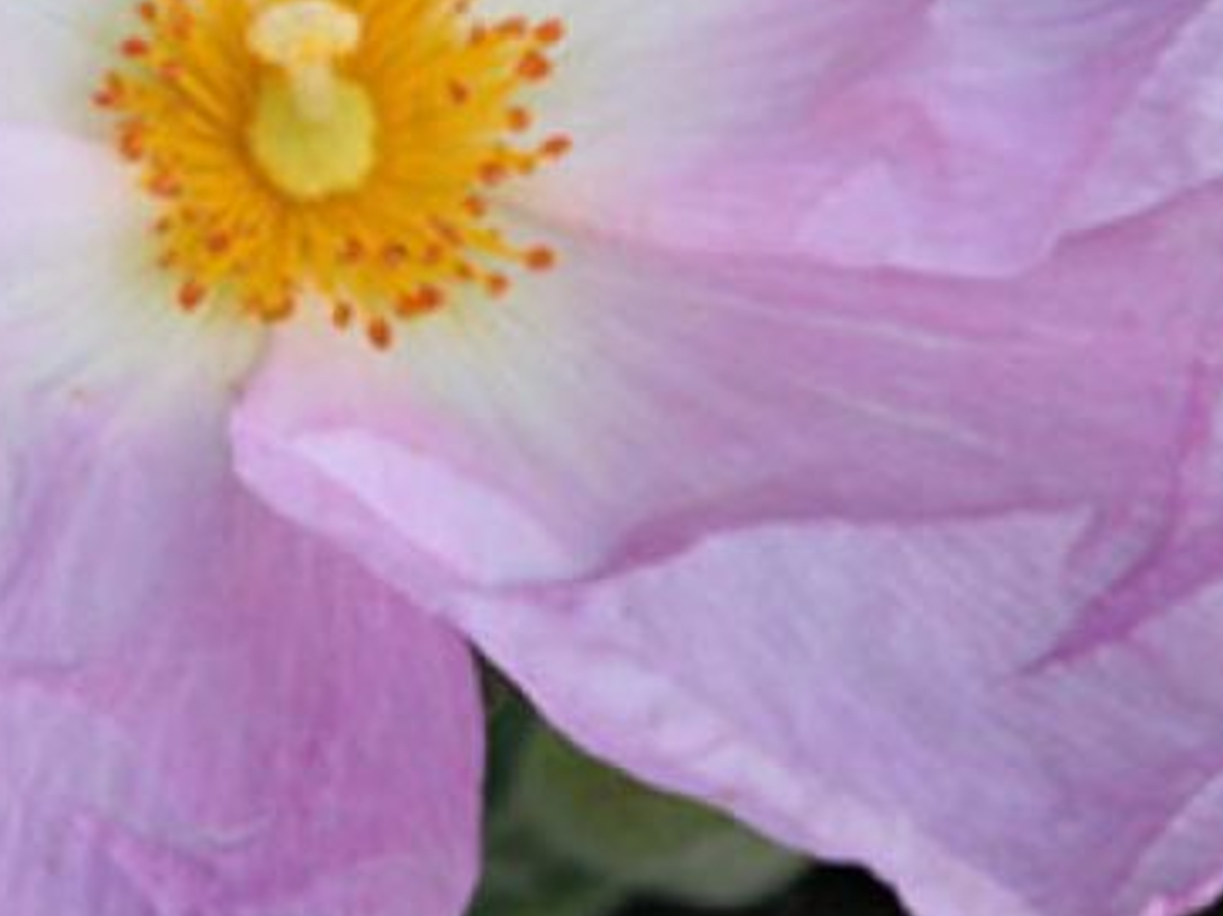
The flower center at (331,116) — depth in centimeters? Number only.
21.4

